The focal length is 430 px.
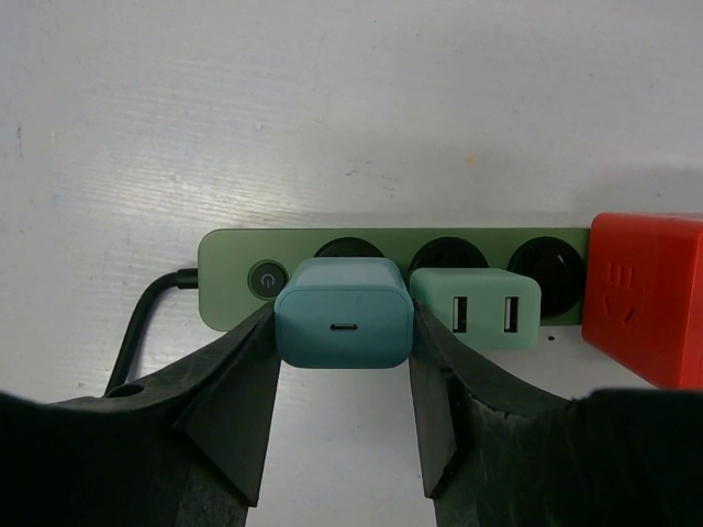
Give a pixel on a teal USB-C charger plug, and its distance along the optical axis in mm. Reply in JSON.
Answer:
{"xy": [343, 313], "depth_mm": 131}

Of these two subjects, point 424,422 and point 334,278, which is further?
point 334,278

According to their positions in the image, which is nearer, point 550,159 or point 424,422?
point 424,422

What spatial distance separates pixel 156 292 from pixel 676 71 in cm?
29.0

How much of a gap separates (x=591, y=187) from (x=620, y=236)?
2.44 inches

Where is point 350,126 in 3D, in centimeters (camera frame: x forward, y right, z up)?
(21.5, -0.5, 6.7)

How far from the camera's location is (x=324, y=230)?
0.619 ft

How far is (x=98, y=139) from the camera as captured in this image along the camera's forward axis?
0.208 m

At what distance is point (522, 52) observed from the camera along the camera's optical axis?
21.8cm

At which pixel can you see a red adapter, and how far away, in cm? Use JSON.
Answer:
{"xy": [643, 298], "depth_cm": 15.8}

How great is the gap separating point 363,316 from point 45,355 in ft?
0.582

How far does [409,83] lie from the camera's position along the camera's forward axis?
21.6cm

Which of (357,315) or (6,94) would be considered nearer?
(357,315)

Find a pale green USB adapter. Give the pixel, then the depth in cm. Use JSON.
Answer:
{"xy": [475, 309], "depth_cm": 14.8}

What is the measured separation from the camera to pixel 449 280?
149mm

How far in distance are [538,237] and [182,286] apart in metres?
0.169

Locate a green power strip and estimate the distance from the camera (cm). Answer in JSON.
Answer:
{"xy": [236, 256], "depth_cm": 18.6}

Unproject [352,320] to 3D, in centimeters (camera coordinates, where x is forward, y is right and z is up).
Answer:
(13.2, -0.3, -1.8)

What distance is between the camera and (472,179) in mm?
219

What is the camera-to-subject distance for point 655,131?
8.85 inches

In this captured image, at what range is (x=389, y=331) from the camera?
5.19 inches
